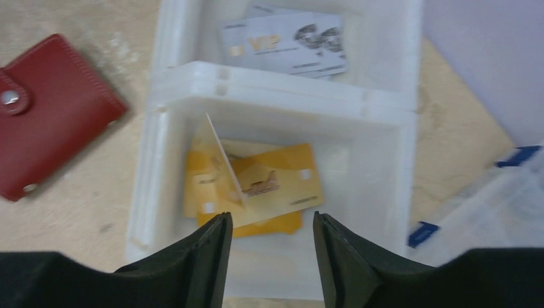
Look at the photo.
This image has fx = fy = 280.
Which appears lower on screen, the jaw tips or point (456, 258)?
point (456, 258)
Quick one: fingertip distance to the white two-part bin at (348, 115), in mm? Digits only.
74
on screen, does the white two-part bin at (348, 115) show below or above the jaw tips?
above
